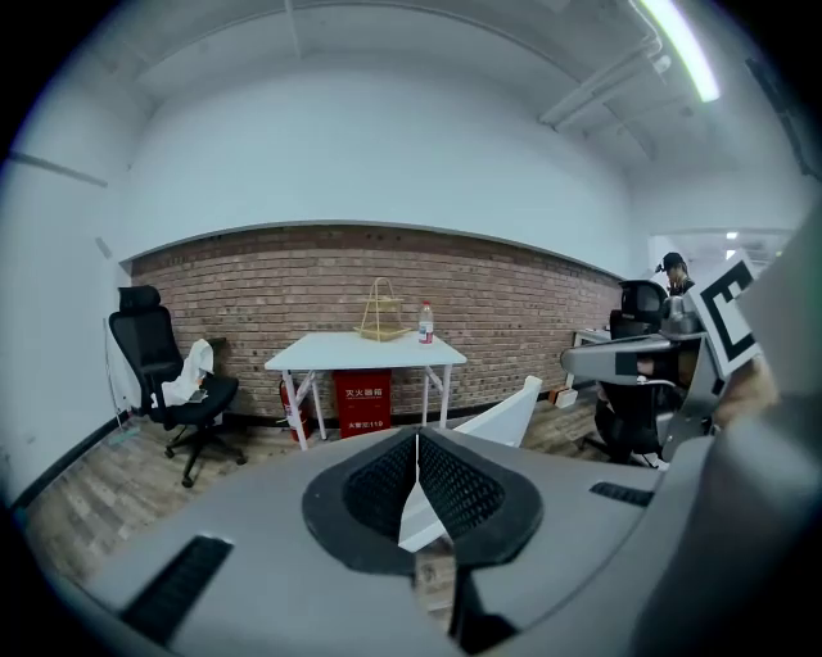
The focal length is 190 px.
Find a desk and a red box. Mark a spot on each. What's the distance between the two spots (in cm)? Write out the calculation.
Desk: pixel (366, 350), depth: about 85.0 cm
Red box: pixel (362, 399), depth: about 114.9 cm
Difference across the image: about 35.1 cm
Depth difference = 114.9 - 85.0 = 29.9 cm
Straight-line distance = sqrt(difference across the image^2 + depth difference^2) = sqrt(35.1^2 + 29.9^2) = 46.1 cm
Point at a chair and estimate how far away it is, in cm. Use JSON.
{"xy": [507, 415], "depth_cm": 30.5}
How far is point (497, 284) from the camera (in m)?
1.372
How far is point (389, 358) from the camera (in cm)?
76.4
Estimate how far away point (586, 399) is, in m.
1.642
